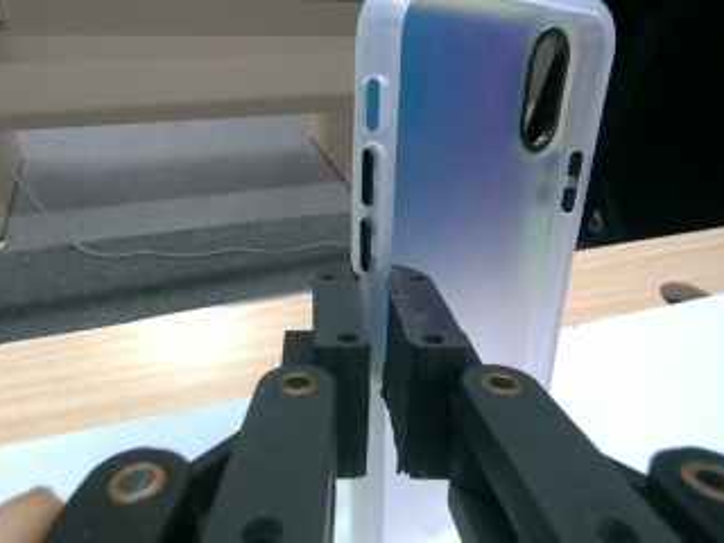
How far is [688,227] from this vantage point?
1.29 metres

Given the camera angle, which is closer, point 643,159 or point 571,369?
point 571,369

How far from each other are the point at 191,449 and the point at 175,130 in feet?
6.95

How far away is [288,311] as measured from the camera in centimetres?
37.4

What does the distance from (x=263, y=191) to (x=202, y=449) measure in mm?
1615

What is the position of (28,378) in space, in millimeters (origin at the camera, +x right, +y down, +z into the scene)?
(-210, 68, 293)

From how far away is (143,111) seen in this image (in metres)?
1.34

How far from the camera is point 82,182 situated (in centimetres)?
168.7

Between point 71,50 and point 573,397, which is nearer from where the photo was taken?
point 573,397

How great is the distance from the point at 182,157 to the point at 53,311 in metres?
0.93

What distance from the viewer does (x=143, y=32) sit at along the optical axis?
121.3cm

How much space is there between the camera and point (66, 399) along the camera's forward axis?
0.29m

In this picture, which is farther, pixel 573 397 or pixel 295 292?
pixel 295 292

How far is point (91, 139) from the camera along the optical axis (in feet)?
6.38

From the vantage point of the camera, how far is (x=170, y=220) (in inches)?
61.89

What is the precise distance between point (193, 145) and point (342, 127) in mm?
650

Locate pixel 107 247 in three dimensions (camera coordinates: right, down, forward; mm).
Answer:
(-763, -71, 1418)
